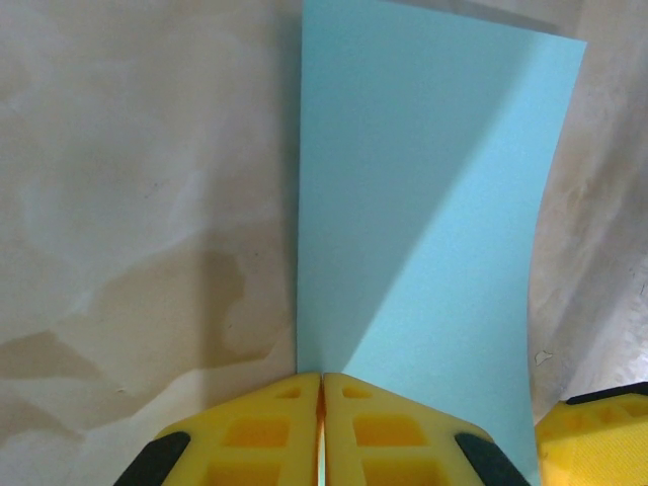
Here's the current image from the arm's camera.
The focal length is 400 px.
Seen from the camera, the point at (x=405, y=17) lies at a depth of 3 in.
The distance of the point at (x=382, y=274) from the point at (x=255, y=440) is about 2 in.
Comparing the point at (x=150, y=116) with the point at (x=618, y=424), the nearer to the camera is the point at (x=150, y=116).
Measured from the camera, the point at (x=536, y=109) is 5 in away.
